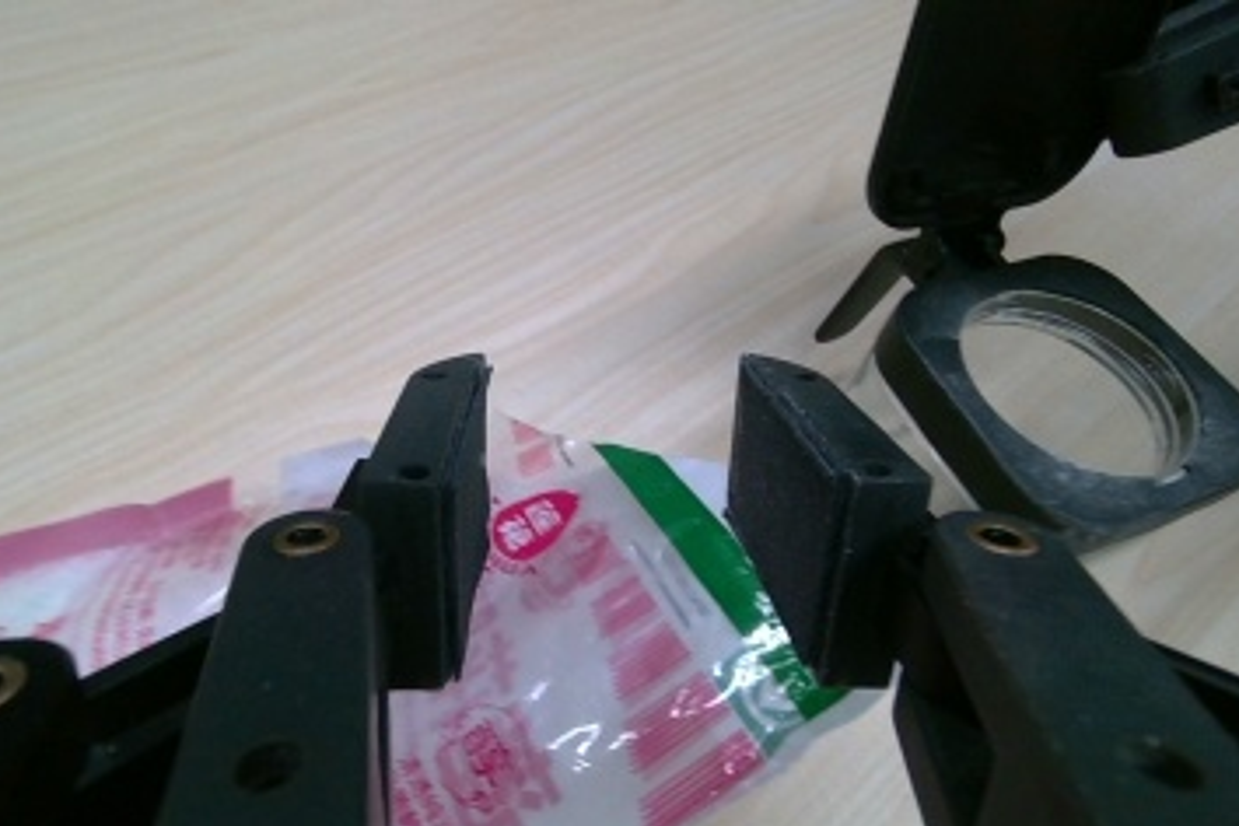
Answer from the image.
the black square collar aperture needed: 7.7 centimeters
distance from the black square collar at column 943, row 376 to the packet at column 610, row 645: 10.0 centimeters
